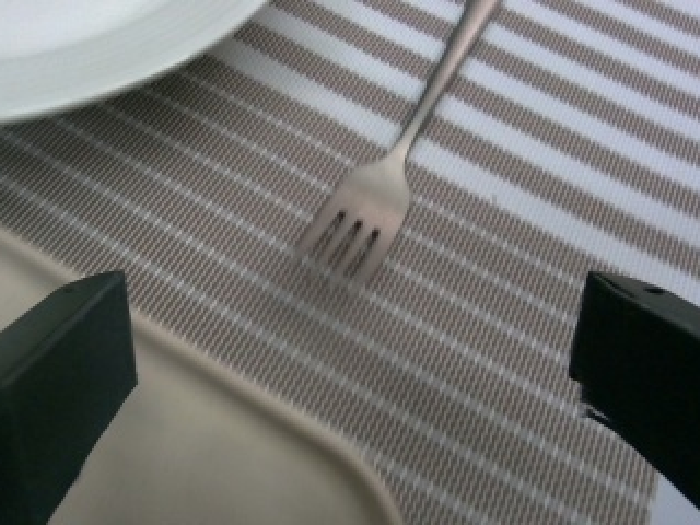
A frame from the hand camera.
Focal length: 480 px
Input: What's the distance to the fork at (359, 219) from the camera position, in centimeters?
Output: around 14.8 cm
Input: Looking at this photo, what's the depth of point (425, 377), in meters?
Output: around 0.134 m
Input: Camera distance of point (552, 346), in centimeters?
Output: around 14.6 cm
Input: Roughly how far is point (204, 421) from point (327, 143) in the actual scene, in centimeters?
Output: around 9.3 cm
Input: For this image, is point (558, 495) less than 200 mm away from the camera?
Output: yes
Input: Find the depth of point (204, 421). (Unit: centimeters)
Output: around 11.5 cm
